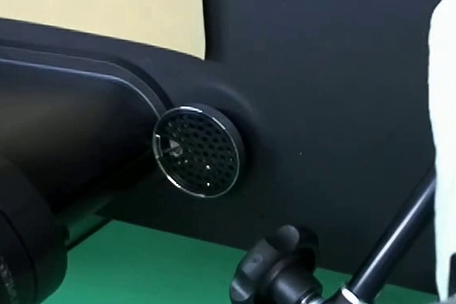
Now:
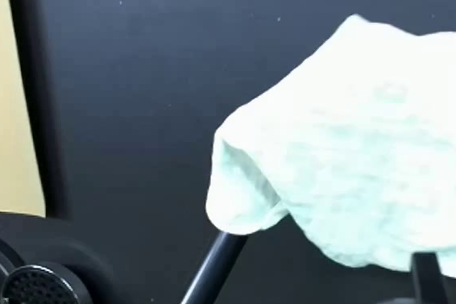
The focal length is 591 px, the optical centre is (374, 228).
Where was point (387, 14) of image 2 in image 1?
out of view
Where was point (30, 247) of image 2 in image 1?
[176, 83]
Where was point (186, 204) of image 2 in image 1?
[354, 65]
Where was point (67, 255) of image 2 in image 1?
[218, 98]
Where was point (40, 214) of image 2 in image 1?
[200, 56]
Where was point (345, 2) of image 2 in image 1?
out of view
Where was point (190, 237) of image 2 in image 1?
[351, 99]
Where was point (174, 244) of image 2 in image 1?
[333, 103]
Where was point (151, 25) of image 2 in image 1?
out of view
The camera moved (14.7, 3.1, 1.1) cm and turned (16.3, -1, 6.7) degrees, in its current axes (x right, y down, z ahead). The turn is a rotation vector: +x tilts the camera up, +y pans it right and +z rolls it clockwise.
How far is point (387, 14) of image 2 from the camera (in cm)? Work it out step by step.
In image 1: out of view, so can't triangulate
Depth by eye ≈ 43.7 cm
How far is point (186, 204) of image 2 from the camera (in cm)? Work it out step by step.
In image 1: (354, 65)
Lens distortion: small
Without the rotation = (354, 65) rotated by (-16.3, 1, -6.7) degrees = (356, 239)
Disparity in x = 356 - 186 = 170 px
Pixels from centre = 356 - 374 = -18 px
Depth = (focal length · move right - pixels from centre · move ahead) / disparity = (591 · 14.7 - (-18) · 1.1) / 170 = (8687.7 - (-19.8)) / 170 = 8707.5 / 170 = 51.2 cm
